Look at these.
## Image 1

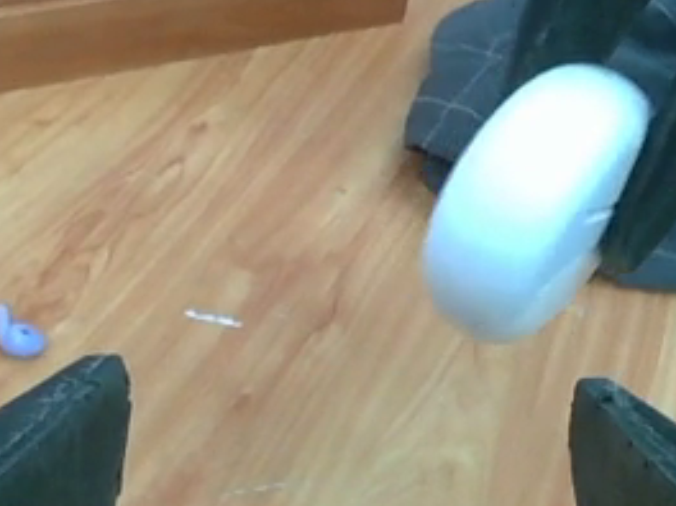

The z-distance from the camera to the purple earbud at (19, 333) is 42 centimetres.
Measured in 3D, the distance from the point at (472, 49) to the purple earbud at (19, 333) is 27 centimetres.
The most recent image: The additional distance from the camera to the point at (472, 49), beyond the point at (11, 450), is 43 centimetres.
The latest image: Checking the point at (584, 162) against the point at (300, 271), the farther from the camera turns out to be the point at (300, 271).
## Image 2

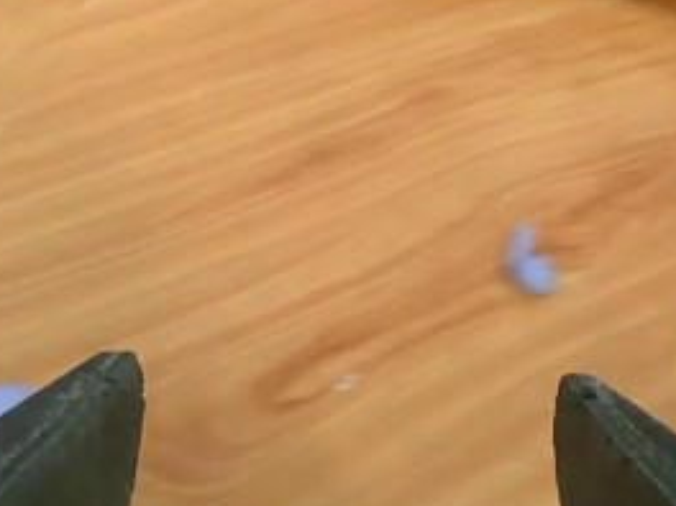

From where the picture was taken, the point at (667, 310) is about 41 centimetres away.
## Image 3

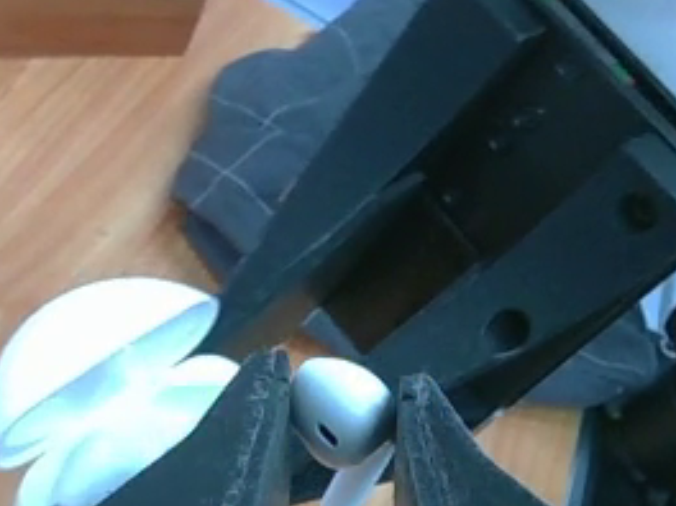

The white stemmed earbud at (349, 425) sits 14 centimetres from the camera.
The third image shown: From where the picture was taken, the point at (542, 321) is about 19 centimetres away.
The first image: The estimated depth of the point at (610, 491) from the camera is 12 centimetres.
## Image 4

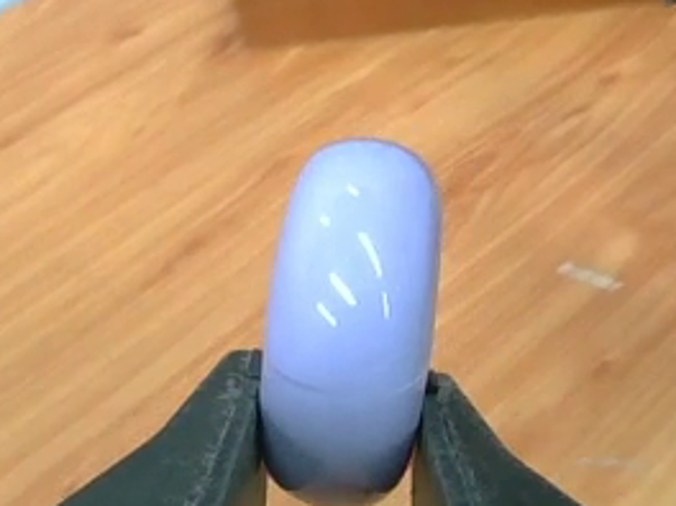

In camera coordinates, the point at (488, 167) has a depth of 48 centimetres.
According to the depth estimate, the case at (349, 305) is 11 centimetres from the camera.
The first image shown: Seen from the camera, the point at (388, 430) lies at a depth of 42 centimetres.
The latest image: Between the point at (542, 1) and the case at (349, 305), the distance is 47 centimetres.
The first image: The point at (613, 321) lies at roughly 47 centimetres from the camera.
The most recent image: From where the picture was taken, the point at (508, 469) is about 10 centimetres away.
